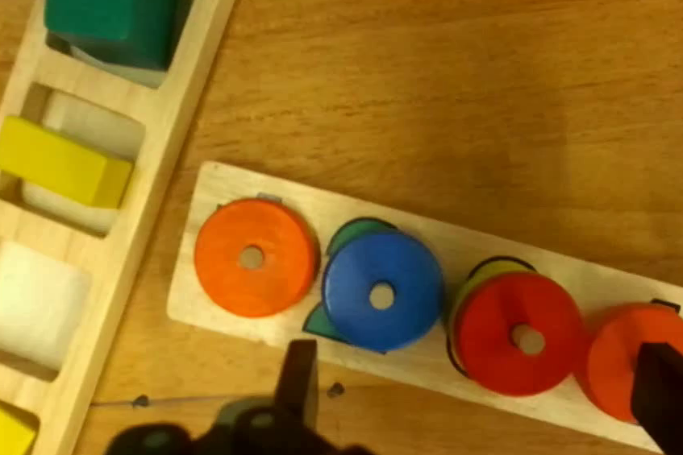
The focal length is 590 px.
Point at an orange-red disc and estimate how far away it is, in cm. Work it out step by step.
Location: (610, 356)
Endpoints: (584, 394), (679, 315)
Apparent size = √((679 - 584)² + (394 - 315)²) = 124 px
True size ≈ 3.6 cm
Distance = focal length · true size / apparent size = 590 · 3.6 / 124 = 17.1 cm
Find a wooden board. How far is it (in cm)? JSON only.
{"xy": [608, 285], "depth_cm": 19.2}
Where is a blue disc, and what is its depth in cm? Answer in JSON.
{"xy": [383, 290], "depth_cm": 17.2}
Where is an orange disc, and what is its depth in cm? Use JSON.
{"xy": [255, 258], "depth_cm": 17.9}
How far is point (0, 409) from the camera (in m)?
0.197
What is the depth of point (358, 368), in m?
0.197
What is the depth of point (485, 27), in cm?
19.5
